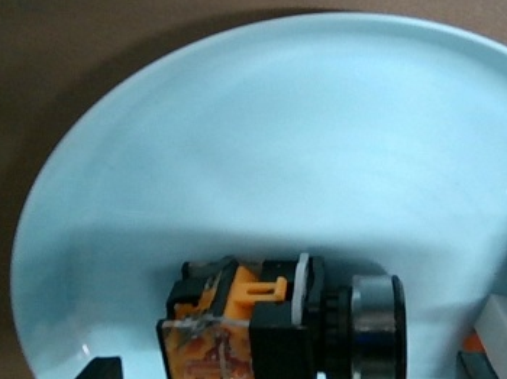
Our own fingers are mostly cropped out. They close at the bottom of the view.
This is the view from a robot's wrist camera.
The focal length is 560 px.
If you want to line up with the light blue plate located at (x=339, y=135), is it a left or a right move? right
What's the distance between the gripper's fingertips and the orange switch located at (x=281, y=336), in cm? ~2.2 centimeters
